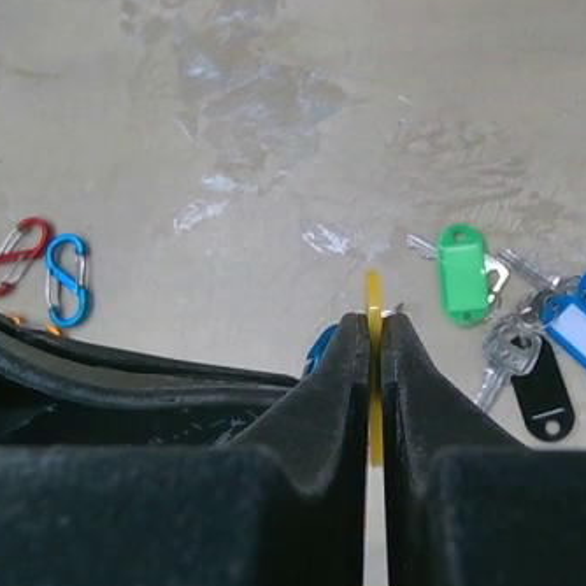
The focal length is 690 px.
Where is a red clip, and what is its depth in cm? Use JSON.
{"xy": [6, 257], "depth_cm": 38.4}
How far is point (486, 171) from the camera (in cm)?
33.9
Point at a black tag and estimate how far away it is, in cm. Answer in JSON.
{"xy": [543, 397], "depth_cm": 30.4}
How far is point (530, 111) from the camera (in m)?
0.34
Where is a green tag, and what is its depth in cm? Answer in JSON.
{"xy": [462, 242], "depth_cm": 32.9}
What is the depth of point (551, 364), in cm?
30.6
